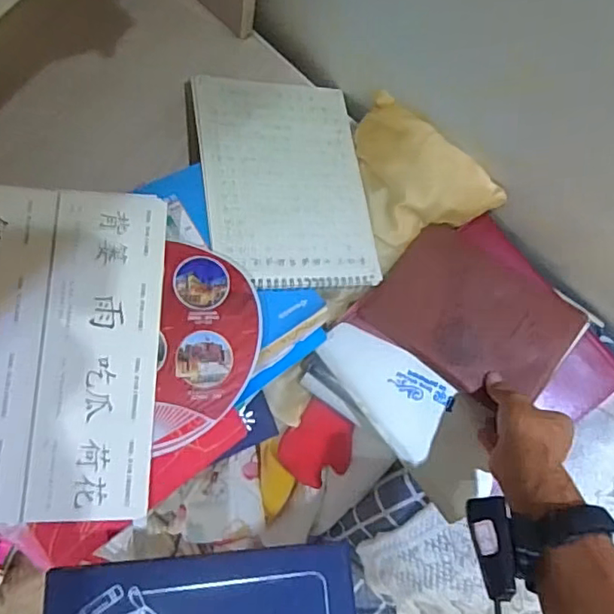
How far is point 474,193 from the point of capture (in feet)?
2.064

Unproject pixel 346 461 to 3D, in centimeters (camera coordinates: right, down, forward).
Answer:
(5.9, 22.9, 83.4)

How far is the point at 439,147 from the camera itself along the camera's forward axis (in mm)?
629

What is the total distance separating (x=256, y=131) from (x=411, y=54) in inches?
7.46

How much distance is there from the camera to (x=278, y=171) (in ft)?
2.123

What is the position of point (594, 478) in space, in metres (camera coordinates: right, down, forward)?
(0.325, 0.193, 0.634)

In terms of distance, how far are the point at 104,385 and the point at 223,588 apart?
0.687 ft

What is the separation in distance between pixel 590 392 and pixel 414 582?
1.433ft

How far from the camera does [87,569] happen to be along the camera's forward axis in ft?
1.347

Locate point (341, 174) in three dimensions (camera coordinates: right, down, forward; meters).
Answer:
(0.042, -0.158, 0.671)

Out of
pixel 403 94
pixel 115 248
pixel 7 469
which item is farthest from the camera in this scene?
pixel 403 94

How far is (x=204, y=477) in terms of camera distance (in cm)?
94.9

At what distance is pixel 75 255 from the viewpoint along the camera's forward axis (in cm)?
53.7

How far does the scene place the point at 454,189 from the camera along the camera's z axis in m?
0.634

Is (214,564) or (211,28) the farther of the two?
(211,28)

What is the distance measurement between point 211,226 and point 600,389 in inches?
18.54

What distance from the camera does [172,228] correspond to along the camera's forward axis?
23.40 inches

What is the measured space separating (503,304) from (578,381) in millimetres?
119

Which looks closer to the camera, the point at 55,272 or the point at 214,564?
the point at 214,564

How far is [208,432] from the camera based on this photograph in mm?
534

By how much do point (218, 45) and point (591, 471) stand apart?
666mm

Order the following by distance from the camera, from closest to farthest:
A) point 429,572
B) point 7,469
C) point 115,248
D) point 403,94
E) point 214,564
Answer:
1. point 214,564
2. point 7,469
3. point 115,248
4. point 403,94
5. point 429,572

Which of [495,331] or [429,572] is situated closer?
[495,331]
